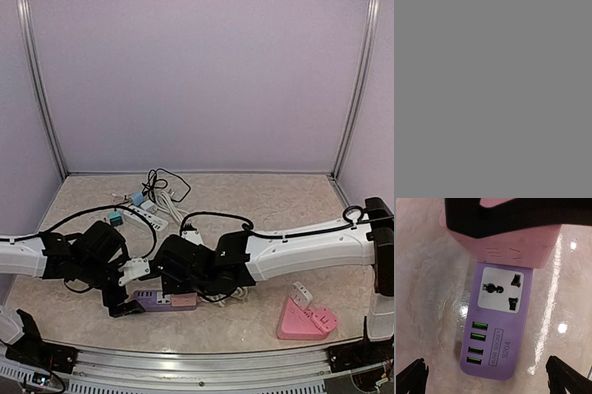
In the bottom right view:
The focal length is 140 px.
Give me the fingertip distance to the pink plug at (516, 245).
Roughly 3.3 inches.

